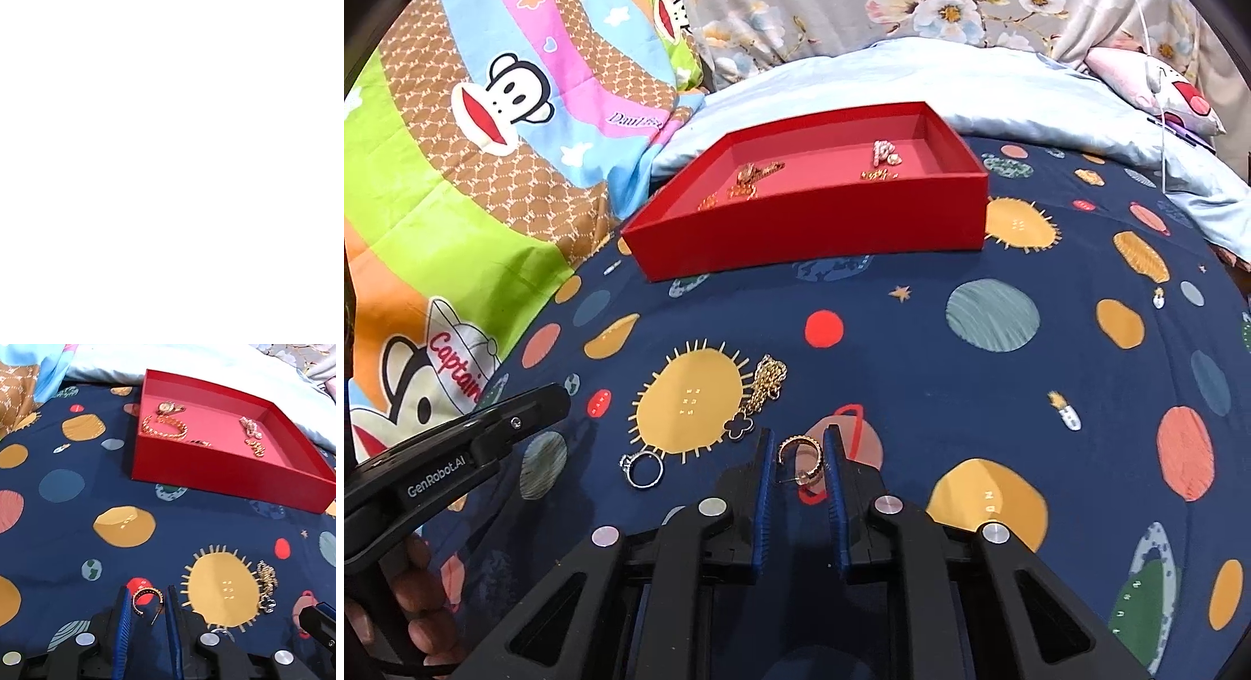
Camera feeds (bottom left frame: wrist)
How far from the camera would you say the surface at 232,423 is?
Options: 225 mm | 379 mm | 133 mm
379 mm

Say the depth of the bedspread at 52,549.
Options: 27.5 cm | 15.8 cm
15.8 cm

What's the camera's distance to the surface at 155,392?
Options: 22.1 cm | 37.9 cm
37.9 cm

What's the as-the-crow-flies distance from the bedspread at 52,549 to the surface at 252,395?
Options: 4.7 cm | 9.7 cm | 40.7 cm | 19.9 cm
40.7 cm

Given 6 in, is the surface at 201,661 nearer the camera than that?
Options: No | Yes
Yes

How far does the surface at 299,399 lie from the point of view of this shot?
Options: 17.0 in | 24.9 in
24.9 in

